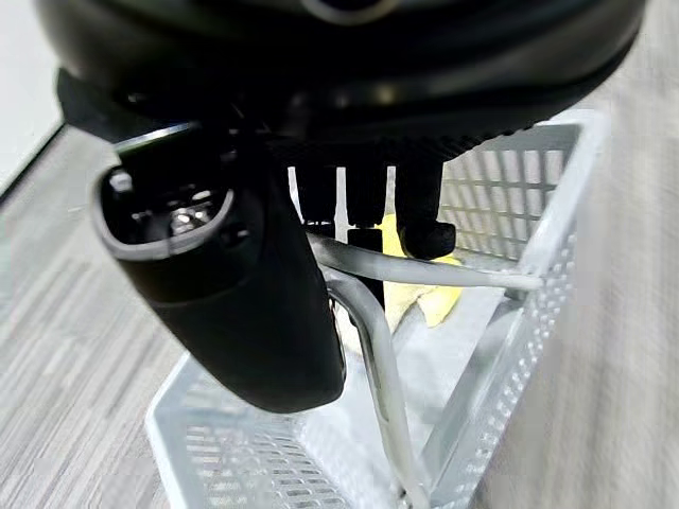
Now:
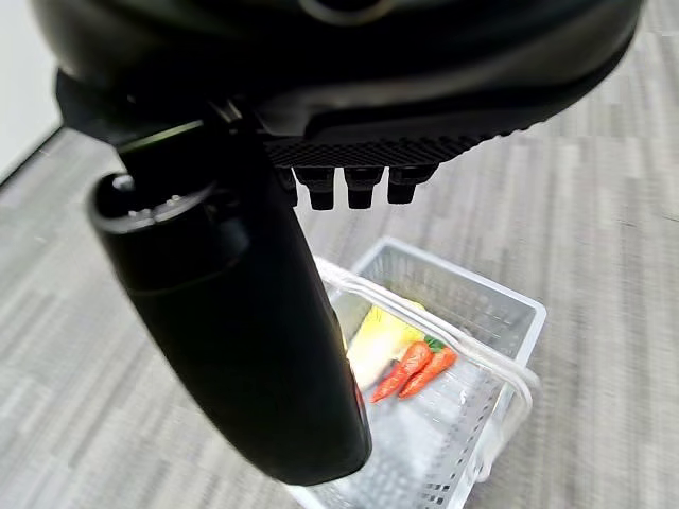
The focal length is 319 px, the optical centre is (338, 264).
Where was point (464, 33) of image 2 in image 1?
on the gripper
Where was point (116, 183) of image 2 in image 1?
on the gripper
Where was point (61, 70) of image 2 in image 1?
on the gripper
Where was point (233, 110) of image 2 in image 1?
on the gripper
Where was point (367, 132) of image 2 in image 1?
on the gripper
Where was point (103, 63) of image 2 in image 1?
on the gripper
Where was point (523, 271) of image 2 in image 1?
hidden
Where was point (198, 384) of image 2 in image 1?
on the gripper
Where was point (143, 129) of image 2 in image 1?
on the gripper
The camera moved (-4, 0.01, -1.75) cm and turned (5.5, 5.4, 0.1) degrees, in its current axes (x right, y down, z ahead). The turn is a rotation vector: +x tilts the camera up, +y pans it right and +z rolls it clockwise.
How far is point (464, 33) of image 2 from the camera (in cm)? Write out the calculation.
In image 1: it moves with the camera, so can't triangulate
Estimated depth ≈ 4.2 cm
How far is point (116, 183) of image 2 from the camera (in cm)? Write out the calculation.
In image 1: it moves with the camera, so can't triangulate
Estimated depth ≈ 5.3 cm
